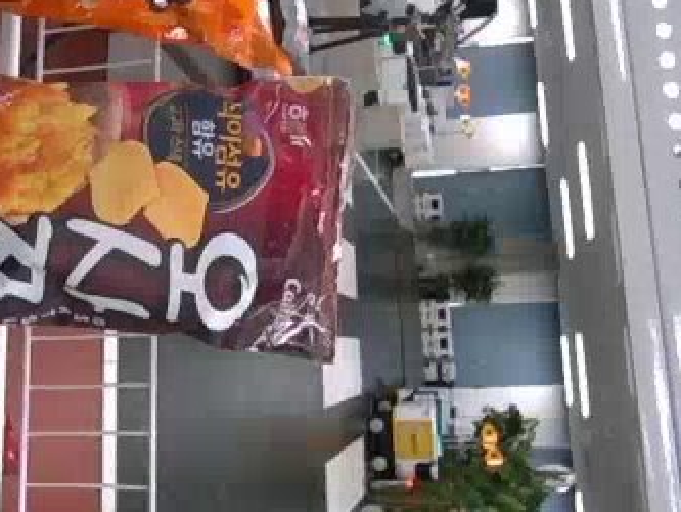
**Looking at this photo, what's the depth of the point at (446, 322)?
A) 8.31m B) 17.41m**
A

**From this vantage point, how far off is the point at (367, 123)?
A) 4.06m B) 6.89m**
B

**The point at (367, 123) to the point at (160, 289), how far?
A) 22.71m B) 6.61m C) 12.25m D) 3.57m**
B

